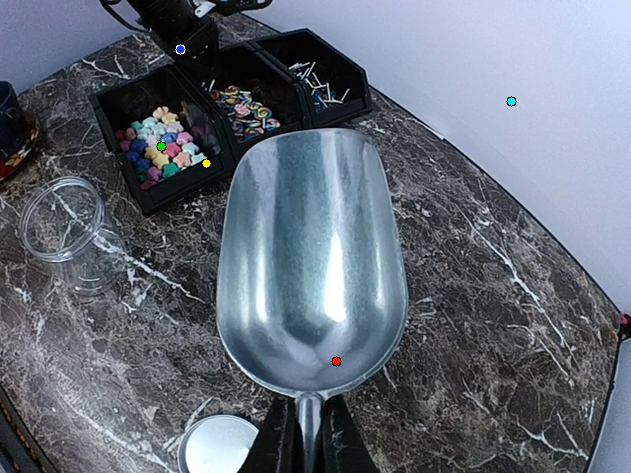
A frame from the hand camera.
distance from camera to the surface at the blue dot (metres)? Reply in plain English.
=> Looks like 0.341 m.
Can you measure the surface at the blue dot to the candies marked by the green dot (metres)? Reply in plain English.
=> 0.128 m or so.
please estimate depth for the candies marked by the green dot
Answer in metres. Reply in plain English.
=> Roughly 0.403 m from the viewpoint.
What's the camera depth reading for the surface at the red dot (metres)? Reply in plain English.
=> It's about 0.101 m away.
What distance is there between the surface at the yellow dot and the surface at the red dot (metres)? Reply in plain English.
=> ~0.322 m
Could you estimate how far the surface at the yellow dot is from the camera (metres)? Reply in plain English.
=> I'd say 0.371 m.
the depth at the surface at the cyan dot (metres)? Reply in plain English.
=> The depth is 0.438 m.
